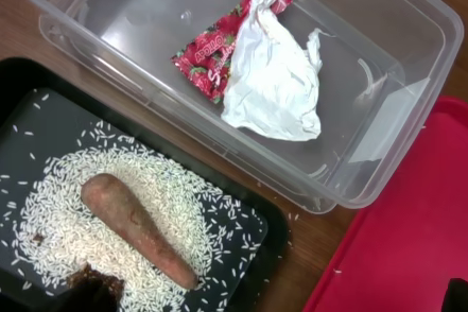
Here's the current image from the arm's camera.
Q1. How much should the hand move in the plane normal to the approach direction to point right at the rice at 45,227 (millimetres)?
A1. 199mm left, then 97mm down.

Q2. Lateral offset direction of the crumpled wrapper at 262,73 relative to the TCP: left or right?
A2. Left.

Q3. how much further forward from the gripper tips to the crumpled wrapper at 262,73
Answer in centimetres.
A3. 24.2cm.

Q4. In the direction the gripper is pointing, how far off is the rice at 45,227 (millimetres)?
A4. 171mm.

